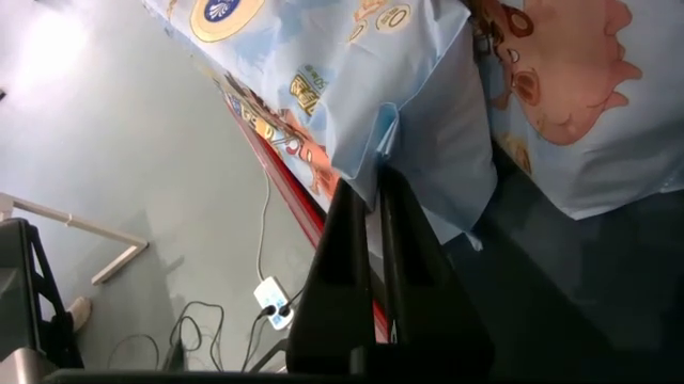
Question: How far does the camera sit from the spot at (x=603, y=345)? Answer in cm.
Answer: 13.8 cm

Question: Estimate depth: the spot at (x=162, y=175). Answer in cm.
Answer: 173.4 cm

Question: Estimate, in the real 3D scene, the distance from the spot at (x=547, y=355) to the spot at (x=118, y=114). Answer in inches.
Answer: 98.7 in

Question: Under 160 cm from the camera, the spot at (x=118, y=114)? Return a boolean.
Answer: false

